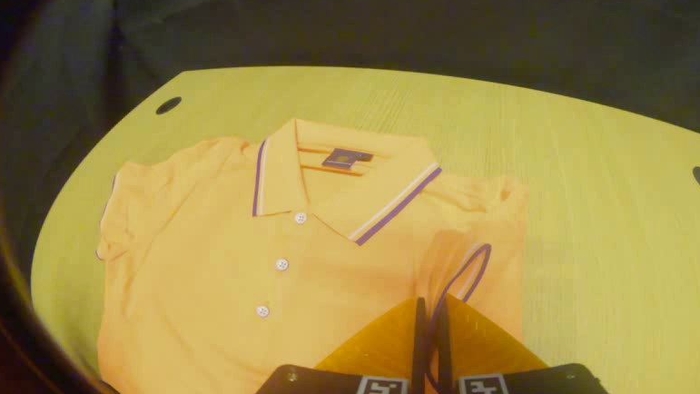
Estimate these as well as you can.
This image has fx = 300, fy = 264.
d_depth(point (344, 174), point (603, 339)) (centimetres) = 12.8
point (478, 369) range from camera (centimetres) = 7.6
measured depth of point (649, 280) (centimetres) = 12.6
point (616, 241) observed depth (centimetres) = 15.8
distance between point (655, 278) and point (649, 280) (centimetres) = 0.8
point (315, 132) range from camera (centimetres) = 28.1
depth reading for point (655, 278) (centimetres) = 12.5
